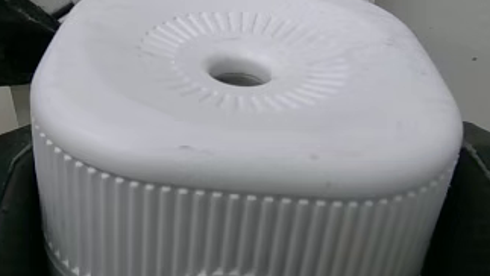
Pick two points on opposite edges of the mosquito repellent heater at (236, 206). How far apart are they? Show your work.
Real size ≈ 5.1 cm
Edges: (41, 206), (442, 206)
Apparent size = 442 - 41 = 401 px
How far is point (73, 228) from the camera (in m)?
0.073
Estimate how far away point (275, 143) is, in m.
0.067
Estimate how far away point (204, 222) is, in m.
0.067
